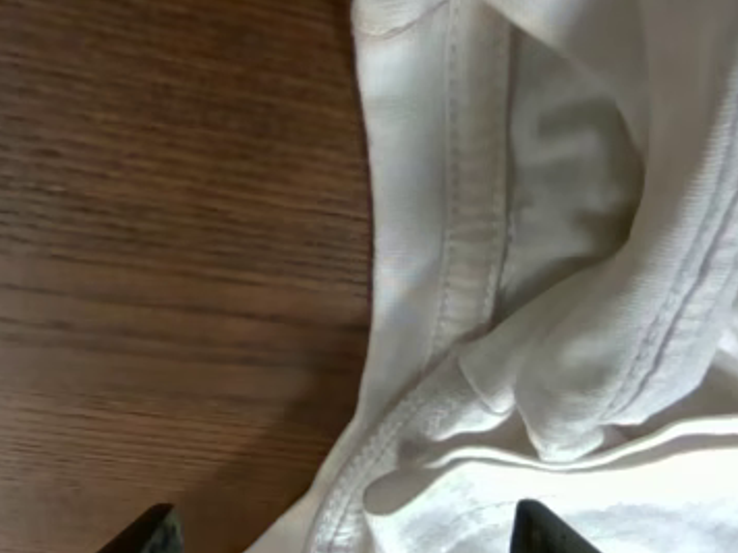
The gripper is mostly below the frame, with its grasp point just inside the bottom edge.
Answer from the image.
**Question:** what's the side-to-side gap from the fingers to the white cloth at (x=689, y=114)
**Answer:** Just about 0.041 meters to the right.

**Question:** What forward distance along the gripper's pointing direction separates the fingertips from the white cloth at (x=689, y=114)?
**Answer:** Around 0.012 meters to go.

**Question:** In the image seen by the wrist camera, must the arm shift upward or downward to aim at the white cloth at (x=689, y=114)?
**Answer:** Up.

